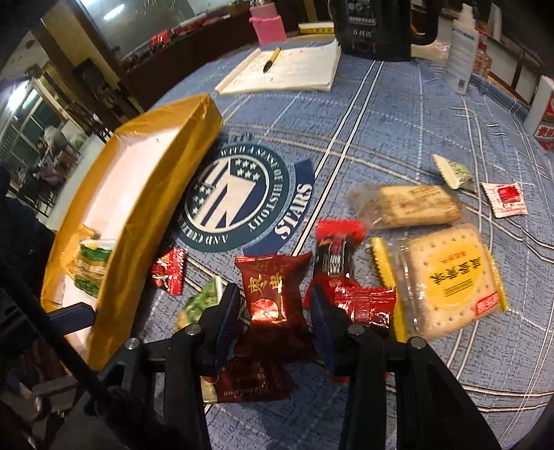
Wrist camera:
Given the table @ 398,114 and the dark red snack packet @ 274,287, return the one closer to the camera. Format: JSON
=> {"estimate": "dark red snack packet"}
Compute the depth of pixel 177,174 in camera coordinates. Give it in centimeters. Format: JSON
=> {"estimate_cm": 16.3}
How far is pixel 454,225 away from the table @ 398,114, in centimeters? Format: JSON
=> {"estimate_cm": 14.4}
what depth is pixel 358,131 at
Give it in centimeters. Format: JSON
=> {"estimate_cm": 18.2}
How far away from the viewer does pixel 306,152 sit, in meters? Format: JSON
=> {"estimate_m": 0.183}
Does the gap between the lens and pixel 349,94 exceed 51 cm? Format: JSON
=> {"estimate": false}
